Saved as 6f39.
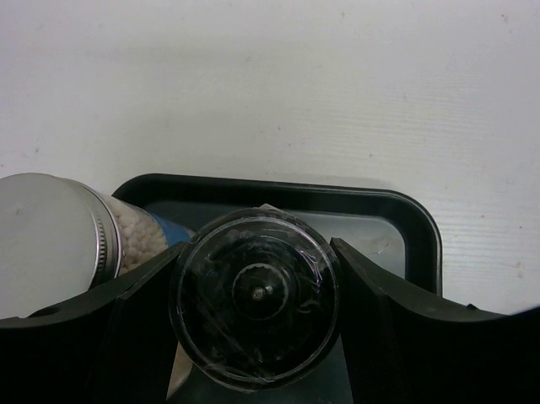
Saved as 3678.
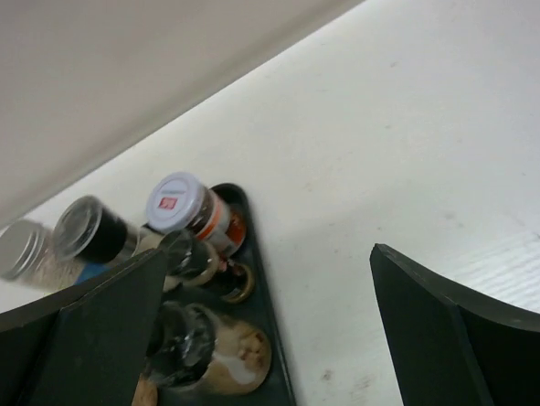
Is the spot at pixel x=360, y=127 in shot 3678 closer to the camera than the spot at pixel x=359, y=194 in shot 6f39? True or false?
False

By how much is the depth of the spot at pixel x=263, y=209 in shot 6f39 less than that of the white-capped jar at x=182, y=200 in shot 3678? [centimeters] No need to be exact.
21 cm

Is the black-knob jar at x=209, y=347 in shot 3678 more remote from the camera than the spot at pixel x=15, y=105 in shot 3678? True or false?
False

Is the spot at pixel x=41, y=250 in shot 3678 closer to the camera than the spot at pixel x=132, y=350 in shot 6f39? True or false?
False

